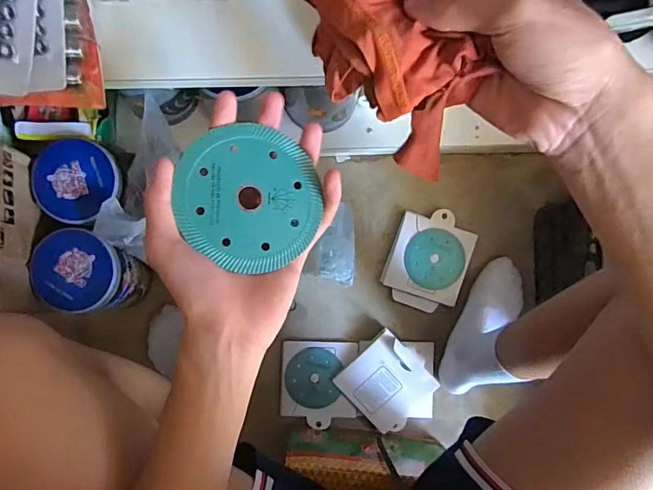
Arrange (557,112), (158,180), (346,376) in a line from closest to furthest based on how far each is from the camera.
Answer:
(557,112) → (158,180) → (346,376)

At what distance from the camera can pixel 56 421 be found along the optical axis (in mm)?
290

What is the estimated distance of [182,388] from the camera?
0.941ft

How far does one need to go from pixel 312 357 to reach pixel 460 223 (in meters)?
0.348

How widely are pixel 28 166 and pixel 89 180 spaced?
0.290 ft

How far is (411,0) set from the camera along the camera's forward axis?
27.4 centimetres

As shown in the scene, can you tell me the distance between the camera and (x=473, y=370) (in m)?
0.660

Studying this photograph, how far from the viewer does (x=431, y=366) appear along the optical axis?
29.84 inches

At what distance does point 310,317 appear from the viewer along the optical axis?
755 mm

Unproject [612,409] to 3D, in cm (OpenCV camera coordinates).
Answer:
(21.7, 12.7, 33.5)

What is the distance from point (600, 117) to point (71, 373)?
1.246 ft

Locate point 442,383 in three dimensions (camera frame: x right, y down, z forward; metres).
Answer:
(0.194, 0.238, 0.735)

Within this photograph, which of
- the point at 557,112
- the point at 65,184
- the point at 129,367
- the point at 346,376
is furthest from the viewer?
the point at 346,376

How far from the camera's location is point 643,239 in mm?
268

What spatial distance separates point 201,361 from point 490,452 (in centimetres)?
31.6

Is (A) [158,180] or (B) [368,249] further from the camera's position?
(B) [368,249]

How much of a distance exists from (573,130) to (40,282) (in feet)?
2.071

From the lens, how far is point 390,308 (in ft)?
2.537

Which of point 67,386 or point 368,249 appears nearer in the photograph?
point 67,386

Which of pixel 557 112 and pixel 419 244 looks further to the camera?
pixel 419 244

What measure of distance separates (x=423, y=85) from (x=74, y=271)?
525 mm

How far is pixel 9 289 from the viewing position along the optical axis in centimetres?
54.6

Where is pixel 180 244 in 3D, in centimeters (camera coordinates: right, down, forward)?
(-9.4, 0.1, 28.4)
